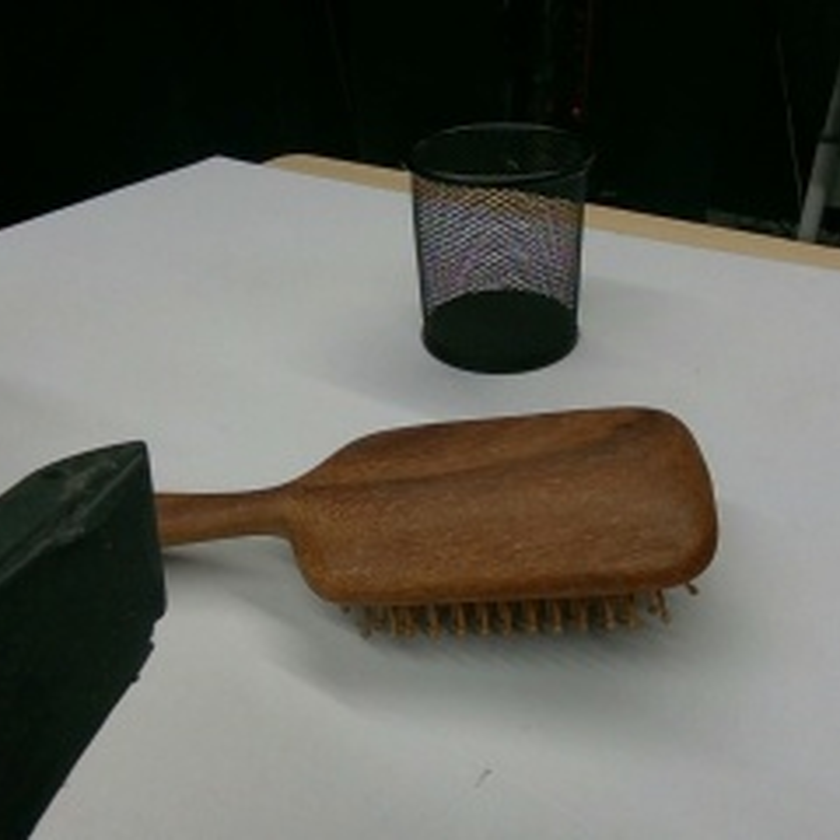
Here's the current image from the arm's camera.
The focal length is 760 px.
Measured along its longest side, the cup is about 12.6 cm.
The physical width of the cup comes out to 7.5 cm.
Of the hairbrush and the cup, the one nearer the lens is the hairbrush.
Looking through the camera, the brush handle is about 25.4 cm away.
